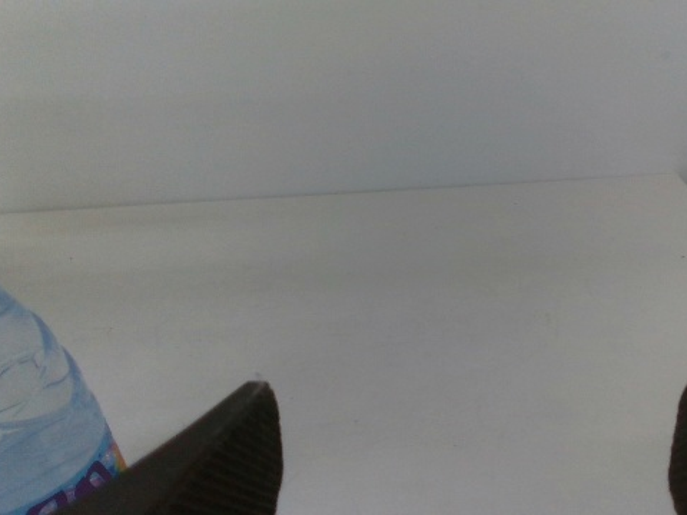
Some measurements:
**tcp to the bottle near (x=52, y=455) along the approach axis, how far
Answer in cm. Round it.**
10

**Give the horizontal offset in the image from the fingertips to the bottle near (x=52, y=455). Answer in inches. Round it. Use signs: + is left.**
6

